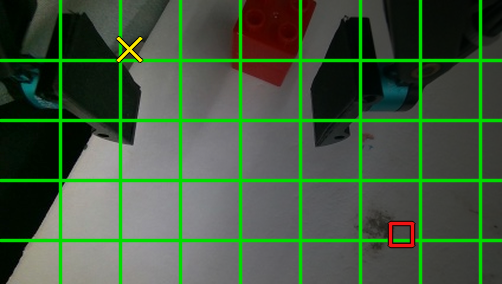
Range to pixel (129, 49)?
Approximately 146 mm
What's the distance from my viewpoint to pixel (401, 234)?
Approximately 138 mm
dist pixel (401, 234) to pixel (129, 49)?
Approximately 183 mm
